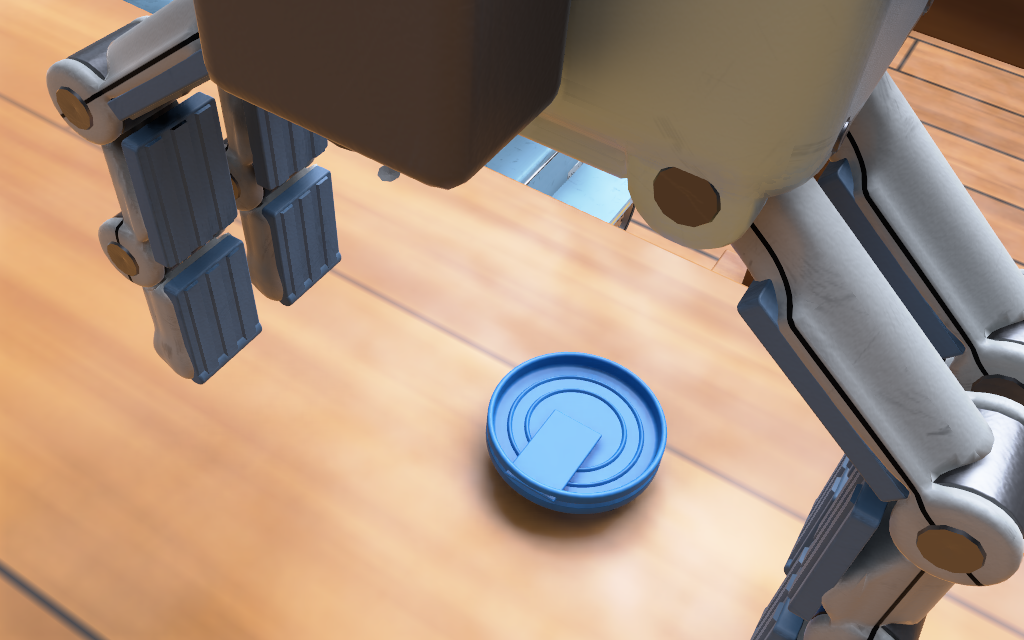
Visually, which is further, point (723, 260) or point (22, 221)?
point (723, 260)

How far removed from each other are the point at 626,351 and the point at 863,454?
165 millimetres

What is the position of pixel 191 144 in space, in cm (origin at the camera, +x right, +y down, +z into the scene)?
(-5.6, -3.1, 17.2)

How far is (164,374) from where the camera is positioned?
0.860 ft

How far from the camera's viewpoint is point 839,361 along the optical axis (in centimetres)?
11.2

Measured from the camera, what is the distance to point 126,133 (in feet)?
0.56

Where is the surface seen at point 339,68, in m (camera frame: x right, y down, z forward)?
(-0.015, -0.023, 0.088)

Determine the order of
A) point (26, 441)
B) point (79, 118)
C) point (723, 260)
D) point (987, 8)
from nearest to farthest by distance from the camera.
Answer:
point (79, 118) → point (26, 441) → point (987, 8) → point (723, 260)

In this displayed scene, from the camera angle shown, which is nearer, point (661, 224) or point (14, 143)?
point (661, 224)

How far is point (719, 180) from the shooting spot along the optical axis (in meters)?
0.10

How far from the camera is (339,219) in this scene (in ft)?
1.01

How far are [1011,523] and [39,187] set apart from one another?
0.29 meters

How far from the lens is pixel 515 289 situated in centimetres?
29.4

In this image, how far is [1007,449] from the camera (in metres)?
0.12

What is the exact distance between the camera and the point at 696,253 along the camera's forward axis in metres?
1.48

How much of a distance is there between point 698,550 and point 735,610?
0.055 feet

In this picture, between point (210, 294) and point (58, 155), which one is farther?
point (58, 155)

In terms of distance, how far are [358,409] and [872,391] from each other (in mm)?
169

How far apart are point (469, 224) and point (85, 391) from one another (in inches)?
4.85

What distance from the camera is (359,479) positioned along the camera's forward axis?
0.24m

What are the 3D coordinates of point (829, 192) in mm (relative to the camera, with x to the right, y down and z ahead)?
(42, -17, 130)

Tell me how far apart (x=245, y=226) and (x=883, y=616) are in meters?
0.15

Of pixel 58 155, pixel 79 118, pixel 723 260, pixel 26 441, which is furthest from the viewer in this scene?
pixel 723 260
